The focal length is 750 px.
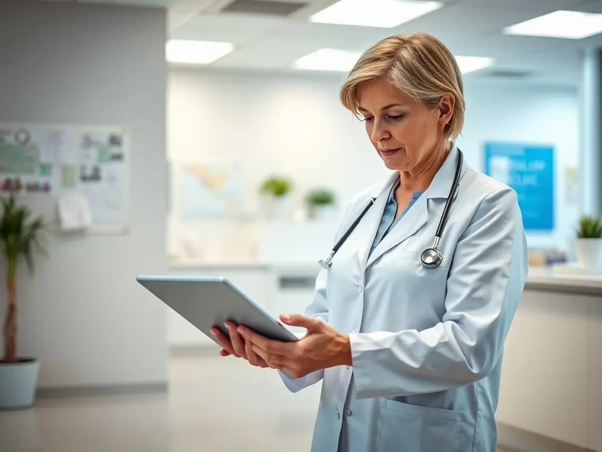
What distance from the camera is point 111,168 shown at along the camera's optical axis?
5965mm

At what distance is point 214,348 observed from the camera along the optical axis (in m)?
7.82

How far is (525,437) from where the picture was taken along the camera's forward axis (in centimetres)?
445

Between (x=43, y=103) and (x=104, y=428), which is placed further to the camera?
(x=43, y=103)

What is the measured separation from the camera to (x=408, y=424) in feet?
5.23

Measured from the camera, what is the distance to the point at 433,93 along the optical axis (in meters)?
1.60

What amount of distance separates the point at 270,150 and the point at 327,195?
851mm

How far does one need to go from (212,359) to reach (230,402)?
6.09 feet

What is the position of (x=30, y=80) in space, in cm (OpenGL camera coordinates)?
(-209, 112, -581)

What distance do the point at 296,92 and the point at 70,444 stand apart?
5.33m

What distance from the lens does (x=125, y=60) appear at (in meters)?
5.98

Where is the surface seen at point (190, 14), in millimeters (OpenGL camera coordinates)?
(-894, 1704, -6066)

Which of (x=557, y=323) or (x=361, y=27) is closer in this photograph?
(x=557, y=323)

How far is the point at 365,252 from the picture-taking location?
1.72m

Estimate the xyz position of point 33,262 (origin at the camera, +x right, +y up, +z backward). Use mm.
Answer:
(-2055, -278, -5785)

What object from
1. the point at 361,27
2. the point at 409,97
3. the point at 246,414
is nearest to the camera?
the point at 409,97

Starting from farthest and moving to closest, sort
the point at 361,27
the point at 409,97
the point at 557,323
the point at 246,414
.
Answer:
the point at 361,27 → the point at 246,414 → the point at 557,323 → the point at 409,97

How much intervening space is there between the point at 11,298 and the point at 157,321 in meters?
1.14

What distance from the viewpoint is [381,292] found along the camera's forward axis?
5.37ft

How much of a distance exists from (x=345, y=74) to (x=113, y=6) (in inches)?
130

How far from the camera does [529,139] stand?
9586mm

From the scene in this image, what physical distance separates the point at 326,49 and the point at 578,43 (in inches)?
94.1

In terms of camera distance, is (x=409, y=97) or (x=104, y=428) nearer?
(x=409, y=97)
